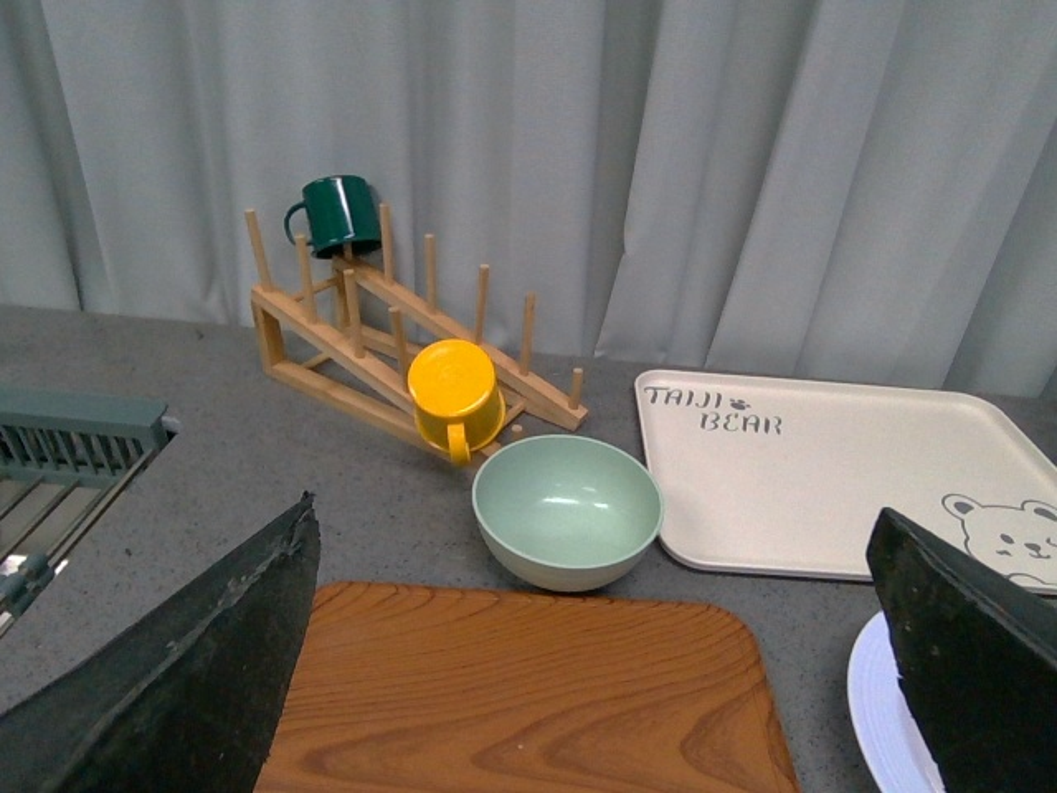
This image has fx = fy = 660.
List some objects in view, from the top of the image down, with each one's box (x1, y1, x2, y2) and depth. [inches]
1. dark green mug: [284, 175, 382, 259], 26.1 in
2. wooden mug rack: [244, 203, 588, 459], 27.9 in
3. yellow mug: [408, 339, 505, 466], 19.4 in
4. white bear tray: [636, 370, 1057, 593], 23.5 in
5. gray dish rack: [0, 385, 170, 634], 25.0 in
6. green bowl: [472, 434, 664, 591], 20.7 in
7. brown wooden board: [256, 583, 799, 793], 15.3 in
8. white plate: [847, 613, 945, 793], 13.9 in

